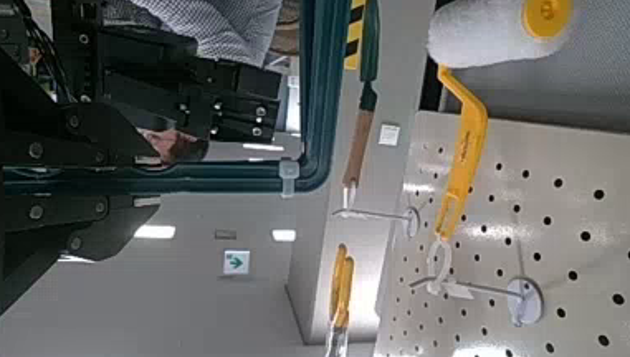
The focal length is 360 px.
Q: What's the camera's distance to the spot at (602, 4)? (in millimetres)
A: 273 millimetres
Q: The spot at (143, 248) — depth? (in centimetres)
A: 332.2 centimetres
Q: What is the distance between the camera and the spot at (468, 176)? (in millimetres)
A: 232 millimetres
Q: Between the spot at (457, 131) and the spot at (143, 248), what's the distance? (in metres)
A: 3.514 metres
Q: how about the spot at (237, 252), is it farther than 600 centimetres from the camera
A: no
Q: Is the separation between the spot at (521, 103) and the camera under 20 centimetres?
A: no
